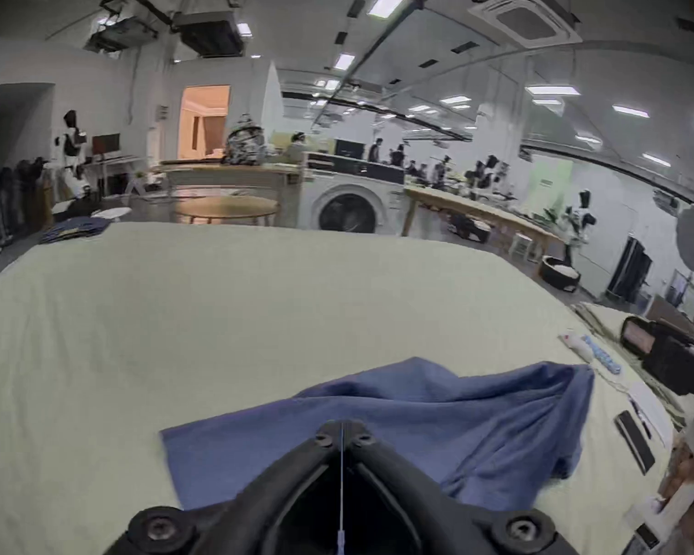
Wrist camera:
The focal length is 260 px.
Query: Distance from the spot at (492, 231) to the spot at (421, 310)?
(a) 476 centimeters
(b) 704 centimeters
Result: a
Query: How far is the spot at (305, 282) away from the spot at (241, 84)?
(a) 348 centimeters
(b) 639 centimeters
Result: b
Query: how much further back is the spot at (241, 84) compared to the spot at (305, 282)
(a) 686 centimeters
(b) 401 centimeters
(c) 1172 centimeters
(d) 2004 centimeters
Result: b
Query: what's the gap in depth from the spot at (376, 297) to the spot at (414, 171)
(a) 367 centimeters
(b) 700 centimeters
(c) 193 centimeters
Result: b
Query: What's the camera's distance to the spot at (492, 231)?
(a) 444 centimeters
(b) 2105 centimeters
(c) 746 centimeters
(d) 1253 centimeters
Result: a
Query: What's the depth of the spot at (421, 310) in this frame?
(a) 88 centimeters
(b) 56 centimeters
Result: b
